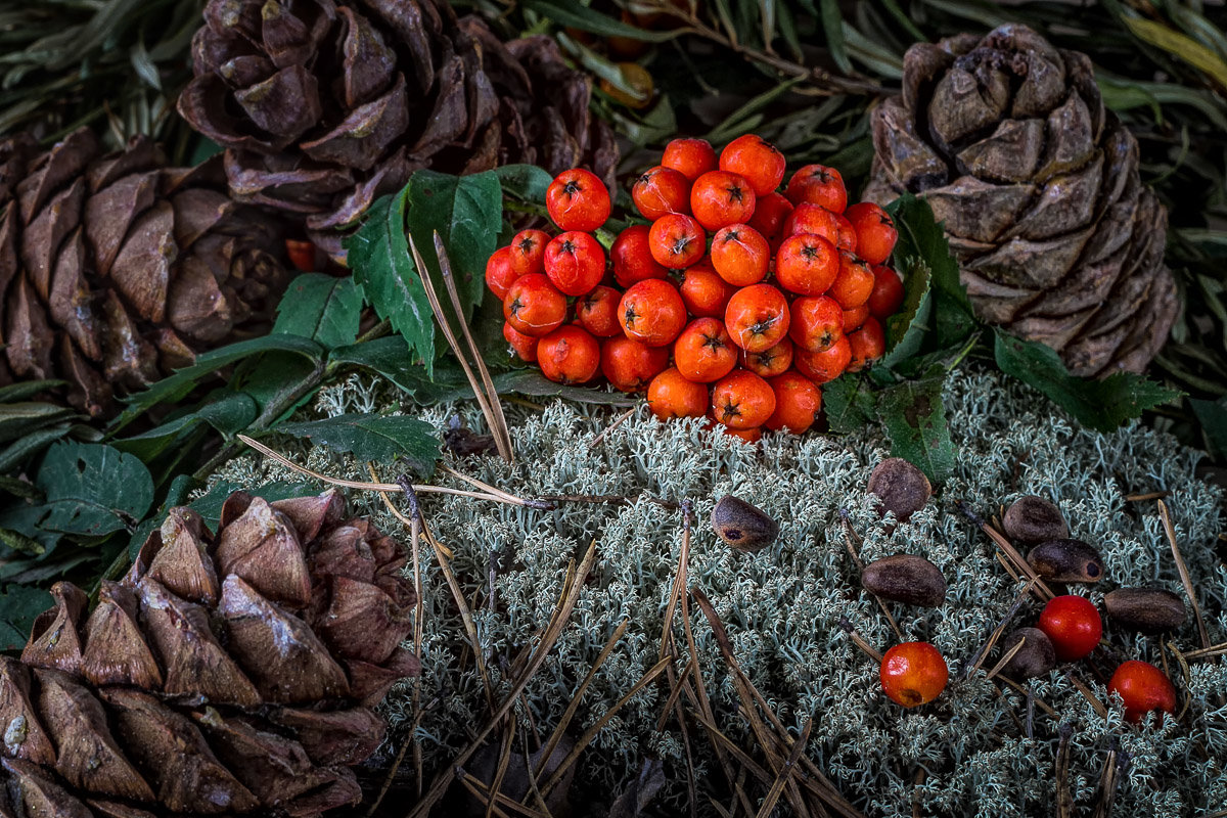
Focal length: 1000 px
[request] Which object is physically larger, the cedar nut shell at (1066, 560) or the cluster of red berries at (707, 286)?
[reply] the cluster of red berries
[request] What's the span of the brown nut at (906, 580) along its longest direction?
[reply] approx. 1.3 cm
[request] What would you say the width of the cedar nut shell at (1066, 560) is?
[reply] approx. 0.7 cm
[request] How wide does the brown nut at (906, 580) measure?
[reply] approx. 0.7 cm
